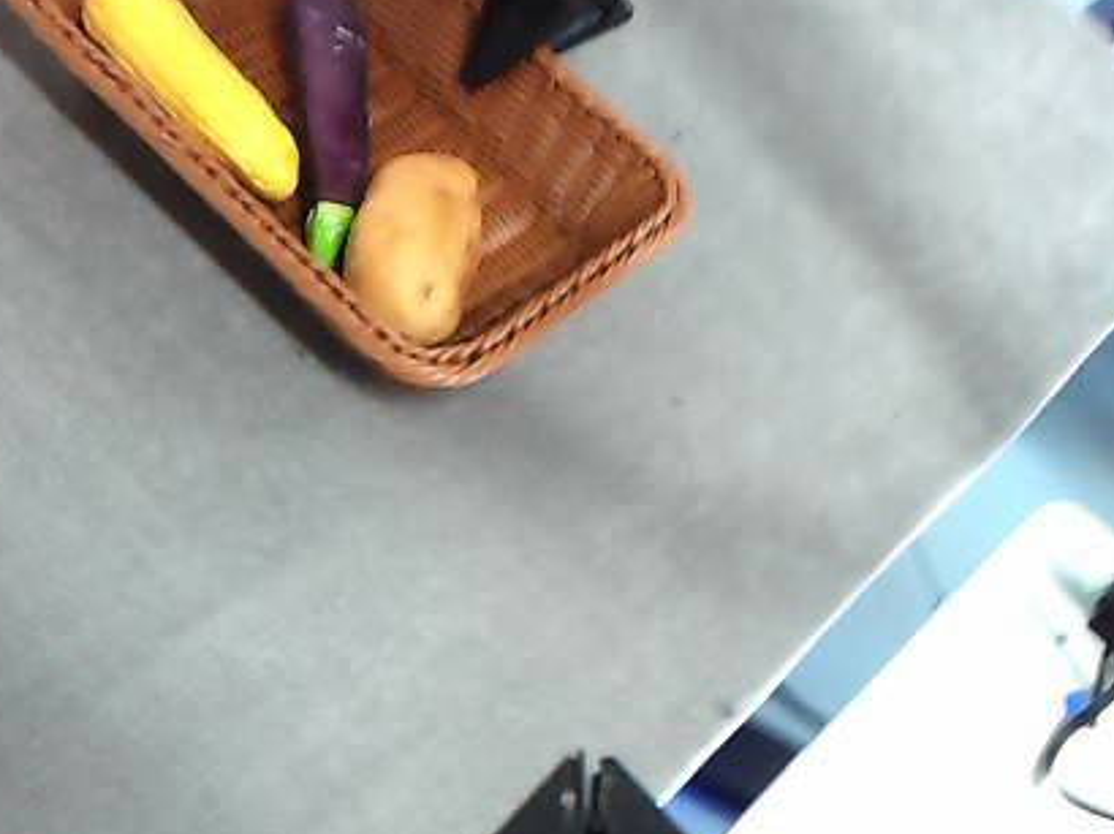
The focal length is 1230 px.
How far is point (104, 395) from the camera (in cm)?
52.1
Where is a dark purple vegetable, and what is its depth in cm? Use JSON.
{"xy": [324, 20], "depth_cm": 60.9}
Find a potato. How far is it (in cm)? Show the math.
Location: (419, 221)
Edges: (355, 229), (473, 259)
Span in pixels = √((473 - 355)² + (259 - 229)²) = 122 px
Real span ≈ 5.4 cm
Depth = focal length × real span / span in pixels = 1230 × 5.4 / 122 = 54.4 cm
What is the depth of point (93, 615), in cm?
47.7
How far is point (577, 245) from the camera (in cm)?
62.6
